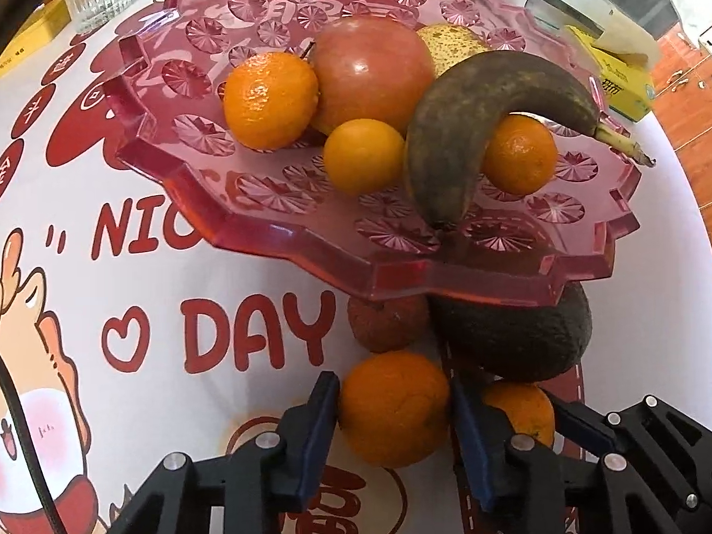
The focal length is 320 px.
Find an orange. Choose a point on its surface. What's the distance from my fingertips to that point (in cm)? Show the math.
Where the fingertips would meet: at (389, 384), depth ≈ 13.1 cm
Orange: at (396, 394), depth ≈ 10.1 cm
Ahead = object depth - fingertip depth = 10.1 - 13.1 = -3.0 cm
Right of the fingertips ≈ 0.2 cm
Down from the fingertips ≈ -0.4 cm
Distance = √(ahead² + right² + down²) = √((-3.0)² + 0.2² + (-0.4)²) = 3.0 cm
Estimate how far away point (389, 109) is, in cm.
11.5
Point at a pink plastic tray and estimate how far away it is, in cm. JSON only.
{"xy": [379, 268], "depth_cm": 7.4}
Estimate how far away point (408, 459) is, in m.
0.105
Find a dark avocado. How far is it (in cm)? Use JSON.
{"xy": [518, 343], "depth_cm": 11.4}
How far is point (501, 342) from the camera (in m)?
0.115
